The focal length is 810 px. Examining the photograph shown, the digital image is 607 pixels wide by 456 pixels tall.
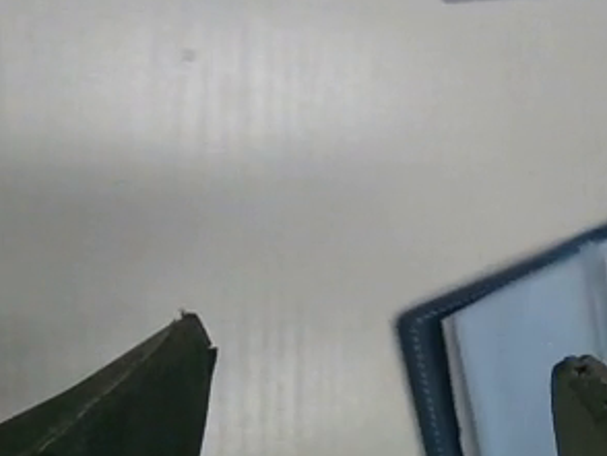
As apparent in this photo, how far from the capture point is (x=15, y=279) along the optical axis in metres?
0.193

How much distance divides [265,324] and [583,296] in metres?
0.116

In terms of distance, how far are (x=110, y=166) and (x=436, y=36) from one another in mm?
105

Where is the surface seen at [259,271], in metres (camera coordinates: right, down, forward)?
(-0.011, 0.012, 0.220)

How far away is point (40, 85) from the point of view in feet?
0.635

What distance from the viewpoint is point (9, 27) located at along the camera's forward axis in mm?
190

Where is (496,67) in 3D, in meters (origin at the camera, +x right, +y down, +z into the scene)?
(0.062, -0.051, 0.255)

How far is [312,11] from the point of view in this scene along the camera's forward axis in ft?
0.736

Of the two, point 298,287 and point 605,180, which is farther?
point 605,180

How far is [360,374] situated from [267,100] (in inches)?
3.27

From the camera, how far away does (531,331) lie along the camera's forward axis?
25.7 cm

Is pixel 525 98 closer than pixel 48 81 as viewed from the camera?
No

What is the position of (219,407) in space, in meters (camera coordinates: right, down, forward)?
(-0.022, 0.048, 0.217)

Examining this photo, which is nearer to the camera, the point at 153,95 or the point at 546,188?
the point at 153,95

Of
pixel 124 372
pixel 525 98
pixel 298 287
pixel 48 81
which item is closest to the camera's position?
pixel 124 372

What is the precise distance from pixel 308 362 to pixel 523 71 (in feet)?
0.387

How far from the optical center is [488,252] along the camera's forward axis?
0.257m

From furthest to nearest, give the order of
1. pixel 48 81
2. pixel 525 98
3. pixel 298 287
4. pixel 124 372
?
1. pixel 525 98
2. pixel 298 287
3. pixel 48 81
4. pixel 124 372

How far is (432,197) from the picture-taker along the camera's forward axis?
9.67 inches

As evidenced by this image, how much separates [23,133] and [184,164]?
0.038m

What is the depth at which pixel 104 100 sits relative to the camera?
0.200 meters

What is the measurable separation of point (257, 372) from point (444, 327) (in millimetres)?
60

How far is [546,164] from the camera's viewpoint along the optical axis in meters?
0.267
